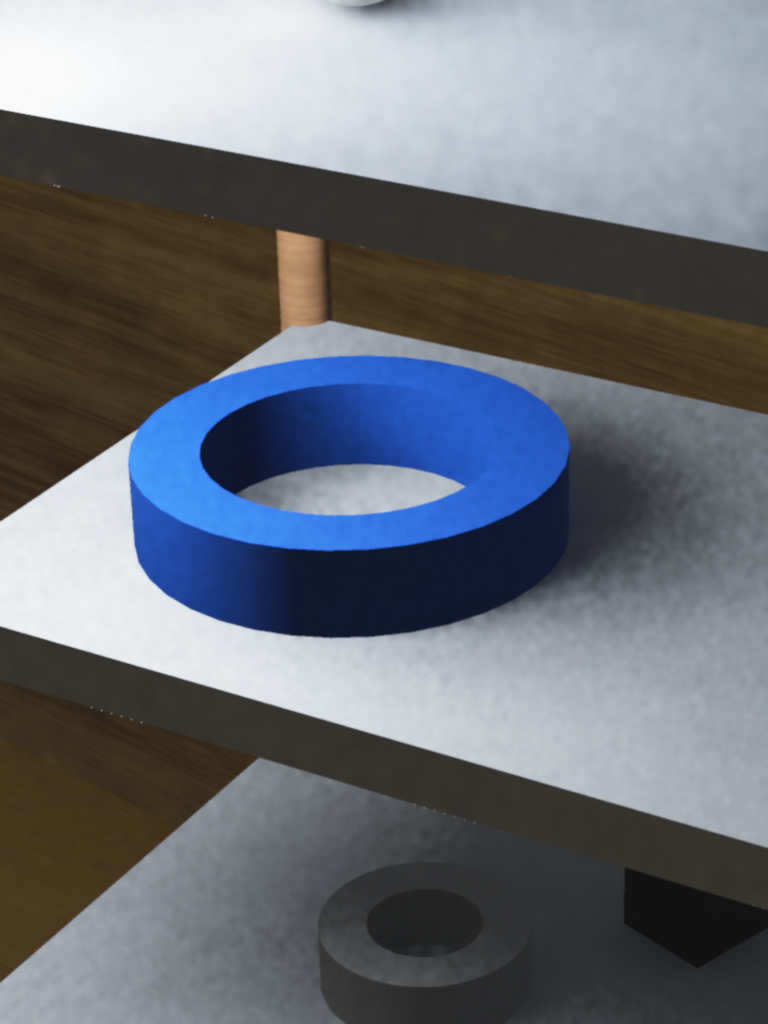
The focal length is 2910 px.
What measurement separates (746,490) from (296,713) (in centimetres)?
15.7

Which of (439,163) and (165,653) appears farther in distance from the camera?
(165,653)

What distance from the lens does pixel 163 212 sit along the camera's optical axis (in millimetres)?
1574

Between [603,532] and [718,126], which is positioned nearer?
[718,126]

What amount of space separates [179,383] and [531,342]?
268mm

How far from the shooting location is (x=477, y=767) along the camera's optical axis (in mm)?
651

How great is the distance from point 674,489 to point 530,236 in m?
0.195

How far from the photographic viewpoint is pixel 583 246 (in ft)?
1.900

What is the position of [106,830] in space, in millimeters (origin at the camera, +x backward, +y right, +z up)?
(-1392, -133, -152)

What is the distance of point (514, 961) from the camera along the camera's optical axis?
78.1 centimetres

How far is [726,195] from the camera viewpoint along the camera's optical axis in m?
0.584

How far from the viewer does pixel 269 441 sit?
2.541 ft

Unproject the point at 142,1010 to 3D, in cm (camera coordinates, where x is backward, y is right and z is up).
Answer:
(-79.5, -6.6, -13.6)

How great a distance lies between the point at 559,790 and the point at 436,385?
0.536 ft

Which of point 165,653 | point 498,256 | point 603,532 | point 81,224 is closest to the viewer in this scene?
point 498,256

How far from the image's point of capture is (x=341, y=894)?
0.808 metres

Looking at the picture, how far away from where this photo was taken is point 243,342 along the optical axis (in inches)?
61.76

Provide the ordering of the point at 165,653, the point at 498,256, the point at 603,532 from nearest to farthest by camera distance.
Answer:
the point at 498,256 < the point at 165,653 < the point at 603,532

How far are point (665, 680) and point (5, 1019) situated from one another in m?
0.226

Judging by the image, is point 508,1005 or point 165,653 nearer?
point 165,653

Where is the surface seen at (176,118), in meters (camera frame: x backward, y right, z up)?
(-0.634, -0.045, 0.086)

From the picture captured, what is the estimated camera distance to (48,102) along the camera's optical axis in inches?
25.42

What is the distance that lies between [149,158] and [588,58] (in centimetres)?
10.7
